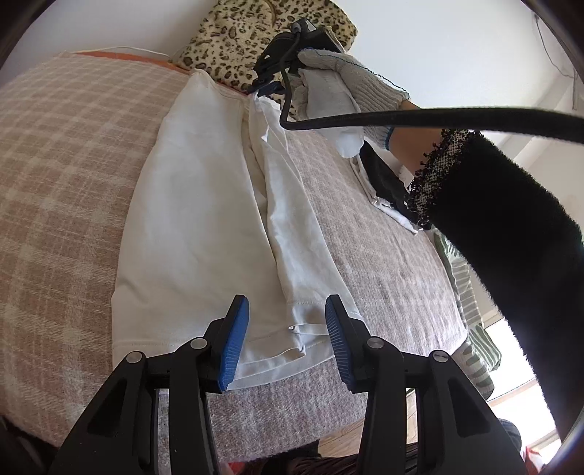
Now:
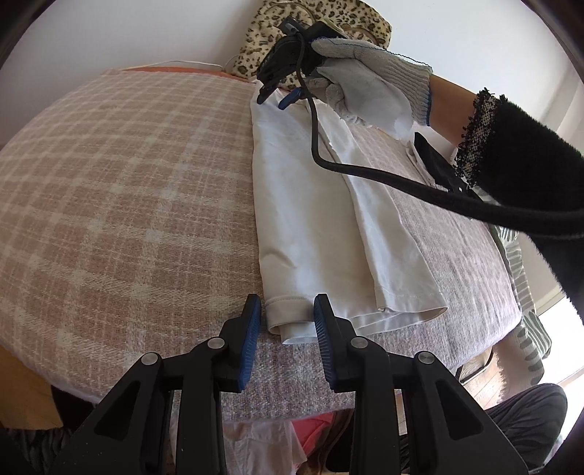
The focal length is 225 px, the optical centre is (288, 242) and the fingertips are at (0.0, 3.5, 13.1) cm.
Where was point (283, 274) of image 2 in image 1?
[129, 312]
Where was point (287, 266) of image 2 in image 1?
[137, 301]
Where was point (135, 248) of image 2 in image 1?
[11, 265]
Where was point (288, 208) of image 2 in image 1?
[163, 223]
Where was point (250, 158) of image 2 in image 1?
[144, 160]
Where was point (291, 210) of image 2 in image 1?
[165, 226]
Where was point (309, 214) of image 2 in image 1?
[189, 231]
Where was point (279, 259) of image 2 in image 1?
[131, 292]
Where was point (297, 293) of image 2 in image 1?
[146, 336]
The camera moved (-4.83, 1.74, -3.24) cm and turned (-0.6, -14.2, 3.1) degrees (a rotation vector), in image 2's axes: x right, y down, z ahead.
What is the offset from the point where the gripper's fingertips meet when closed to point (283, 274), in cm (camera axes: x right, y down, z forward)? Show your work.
Match in image 1: (129, 312)
Lens distortion: too large to triangulate
Depth ≈ 13.8 cm
Right of the camera = (x - centre x) × depth / focal length = (283 - 288) × 13.8 / 225 = -0.3 cm
Down from the camera = (y - centre y) × depth / focal length = (274 - 242) × 13.8 / 225 = 2.0 cm
Offset = (right, down, depth) - fingertips = (-0.3, 2.0, 13.8) - (0.0, 3.5, 13.1) = (-0.3, -1.5, 0.7) cm
Would closing now pinch that exact spot? maybe
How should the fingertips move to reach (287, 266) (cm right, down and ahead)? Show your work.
Match in image 1: (137, 301)
Lens distortion: too large to triangulate
Depth ≈ 14.3 cm
Right of the camera = (x - centre x) × depth / focal length = (287 - 288) × 14.3 / 225 = -0.1 cm
Down from the camera = (y - centre y) × depth / focal length = (266 - 242) × 14.3 / 225 = 1.5 cm
Offset = (right, down, depth) - fingertips = (-0.1, 1.5, 14.3) - (0.0, 3.5, 13.1) = (-0.1, -2.0, 1.2) cm
Would closing now pinch that exact spot? no
